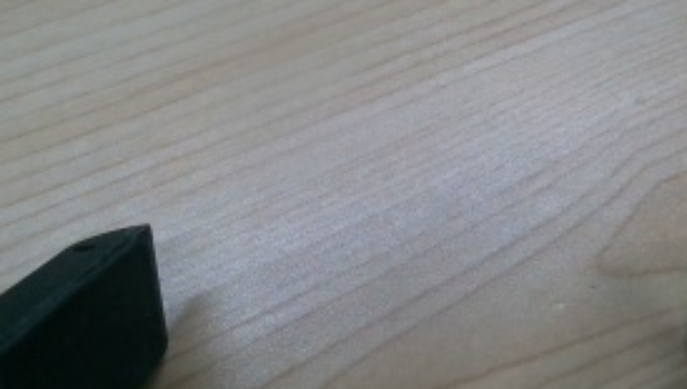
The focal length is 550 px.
is pixel (31, 164) further away than 20 cm from cam no
is pixel (176, 269) more distant from the lens than pixel (550, 11) no
Let me know the depth of pixel (251, 46). Answer in cm. Its depth is about 13.0 cm.
Pixel (480, 36) is how far from the camera? Answer in cm. Somewhere near 12.9 cm.
